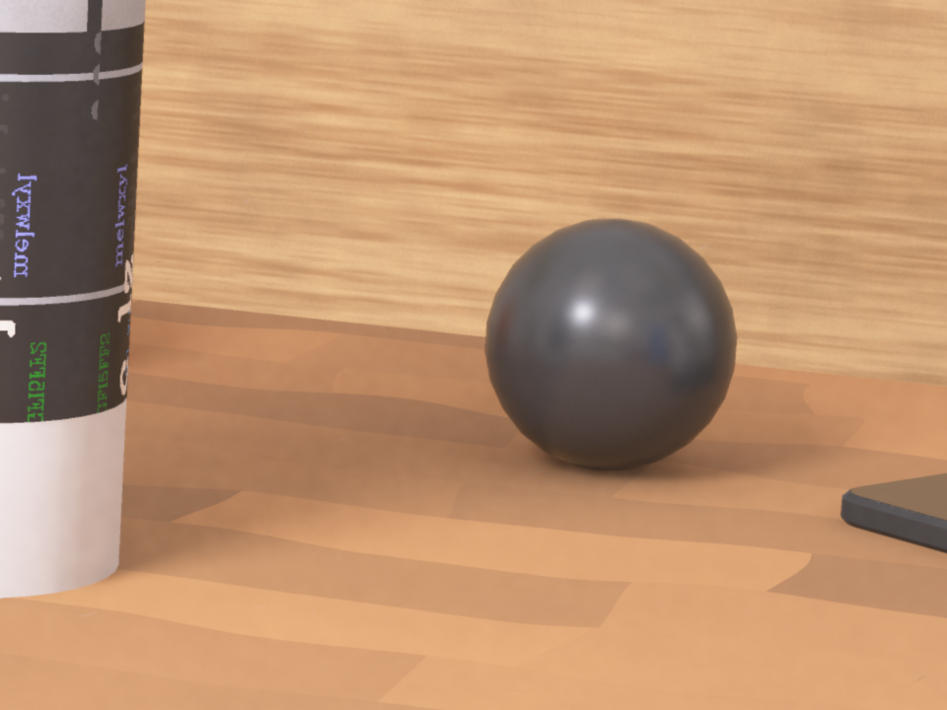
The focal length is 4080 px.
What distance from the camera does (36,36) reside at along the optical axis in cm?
88.9

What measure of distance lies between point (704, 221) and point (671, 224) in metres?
0.012

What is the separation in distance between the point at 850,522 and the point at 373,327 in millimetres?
267

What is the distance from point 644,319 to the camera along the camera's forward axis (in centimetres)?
104.7

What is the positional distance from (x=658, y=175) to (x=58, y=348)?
19.52 inches

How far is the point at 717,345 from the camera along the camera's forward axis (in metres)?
1.059

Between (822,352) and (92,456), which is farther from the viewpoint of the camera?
(822,352)

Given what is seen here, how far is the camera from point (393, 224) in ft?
4.594

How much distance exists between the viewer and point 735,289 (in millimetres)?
1375

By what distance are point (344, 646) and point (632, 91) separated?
51.2 centimetres

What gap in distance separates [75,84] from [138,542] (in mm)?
128

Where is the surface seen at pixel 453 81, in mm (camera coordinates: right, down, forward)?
(-7, -93, 1386)

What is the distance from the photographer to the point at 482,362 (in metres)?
1.219

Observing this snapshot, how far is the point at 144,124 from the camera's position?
1416 millimetres

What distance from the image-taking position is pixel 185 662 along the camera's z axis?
86.9cm

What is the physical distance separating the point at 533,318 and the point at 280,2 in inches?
14.54

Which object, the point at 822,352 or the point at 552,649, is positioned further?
the point at 822,352

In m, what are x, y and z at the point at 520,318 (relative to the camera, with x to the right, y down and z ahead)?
(0.012, -0.010, 1.057)

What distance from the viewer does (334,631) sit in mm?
902

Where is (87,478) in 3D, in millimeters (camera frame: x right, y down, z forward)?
(-87, 28, 921)
